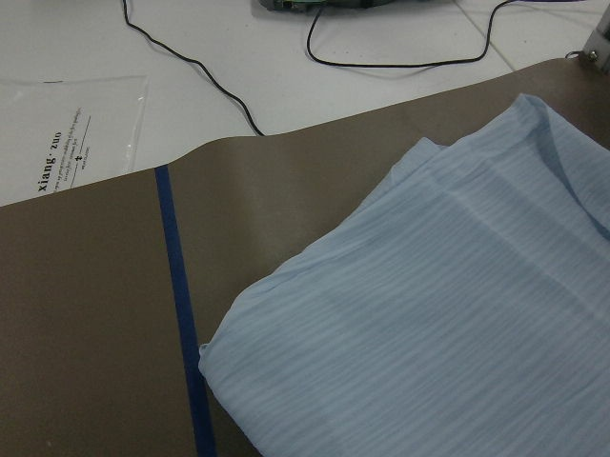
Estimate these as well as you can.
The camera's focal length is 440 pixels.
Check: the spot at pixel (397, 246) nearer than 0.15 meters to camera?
No.
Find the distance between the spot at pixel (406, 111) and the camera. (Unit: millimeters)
364 millimeters.
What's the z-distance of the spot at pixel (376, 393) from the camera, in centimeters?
24.9 centimeters.
